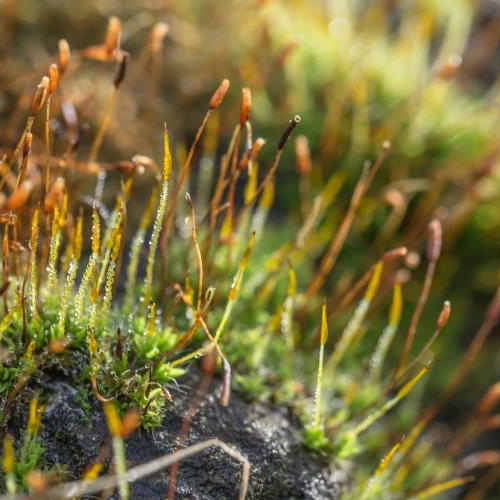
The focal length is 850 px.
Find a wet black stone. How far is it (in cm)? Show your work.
Position in the image: (208, 469)
Edge pixels: (43, 424), (340, 487)
Size in pixels = √((340 − 43)² + (487 − 424)²) = 304 px
Actual size ≈ 3.2 cm
Distance = focal length × actual size ÷ size in pixels = 850 × 3.2 ÷ 304 = 8.9 cm
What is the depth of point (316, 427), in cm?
9.5
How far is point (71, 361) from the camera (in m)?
0.089
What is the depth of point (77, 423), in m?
0.086
